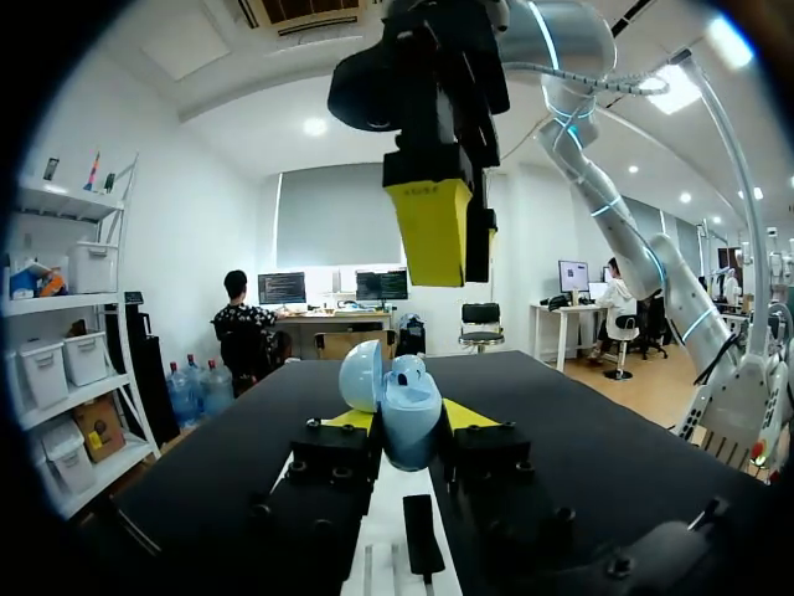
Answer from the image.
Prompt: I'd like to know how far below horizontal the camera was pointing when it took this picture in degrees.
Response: 3°

